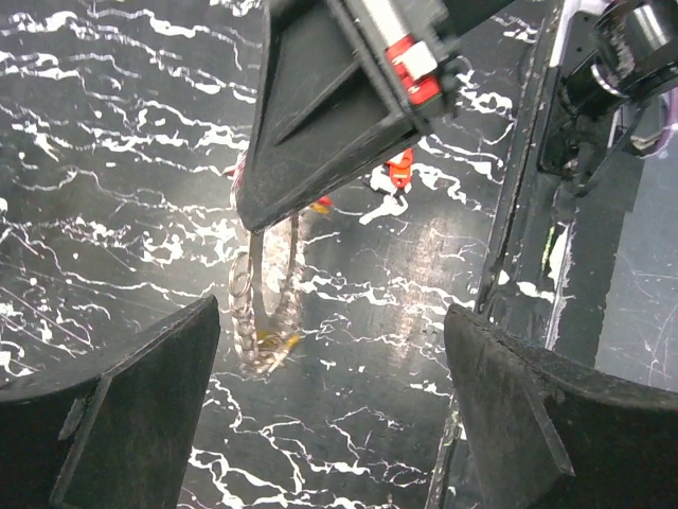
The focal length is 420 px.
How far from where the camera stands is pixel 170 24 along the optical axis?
18.16 inches

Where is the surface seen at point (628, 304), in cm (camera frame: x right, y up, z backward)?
(31.8, -5.1, -44.0)

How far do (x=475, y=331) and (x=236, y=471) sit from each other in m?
0.369

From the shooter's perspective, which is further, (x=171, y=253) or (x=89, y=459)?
(x=171, y=253)

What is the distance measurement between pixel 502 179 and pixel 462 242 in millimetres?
85

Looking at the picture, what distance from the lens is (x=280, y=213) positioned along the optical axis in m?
0.167

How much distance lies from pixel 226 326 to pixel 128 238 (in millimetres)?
137

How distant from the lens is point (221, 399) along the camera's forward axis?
1.350 ft

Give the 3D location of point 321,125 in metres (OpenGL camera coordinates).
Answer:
(-0.004, 0.048, -0.152)

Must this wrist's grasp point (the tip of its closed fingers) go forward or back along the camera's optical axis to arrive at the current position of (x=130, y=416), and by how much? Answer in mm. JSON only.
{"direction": "back", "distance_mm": 63}

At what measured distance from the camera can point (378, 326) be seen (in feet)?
1.400

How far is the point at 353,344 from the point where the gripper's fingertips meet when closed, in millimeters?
284

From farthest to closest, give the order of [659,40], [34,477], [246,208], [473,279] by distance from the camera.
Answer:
[473,279] > [659,40] > [246,208] > [34,477]

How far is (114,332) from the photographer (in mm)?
416

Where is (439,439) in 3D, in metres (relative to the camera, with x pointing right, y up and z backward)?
(0.108, -0.183, -0.415)

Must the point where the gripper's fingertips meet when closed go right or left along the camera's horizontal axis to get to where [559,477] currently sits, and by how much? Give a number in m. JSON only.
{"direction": "right", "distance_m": 0.042}

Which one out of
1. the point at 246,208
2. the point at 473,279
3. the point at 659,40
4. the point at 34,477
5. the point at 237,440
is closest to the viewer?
the point at 34,477

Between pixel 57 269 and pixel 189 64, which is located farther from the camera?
pixel 189 64

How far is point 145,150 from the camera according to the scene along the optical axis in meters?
0.442

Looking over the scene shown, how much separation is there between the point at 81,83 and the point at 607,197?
0.591 metres

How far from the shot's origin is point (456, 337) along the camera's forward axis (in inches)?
5.26

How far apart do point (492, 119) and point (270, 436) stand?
0.411 meters

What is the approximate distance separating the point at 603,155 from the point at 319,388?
393 mm

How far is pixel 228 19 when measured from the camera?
0.464 metres

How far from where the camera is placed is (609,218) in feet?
1.474

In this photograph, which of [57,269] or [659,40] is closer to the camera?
[659,40]

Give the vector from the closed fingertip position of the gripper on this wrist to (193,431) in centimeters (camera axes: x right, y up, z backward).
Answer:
(-4.0, -3.4, 2.4)
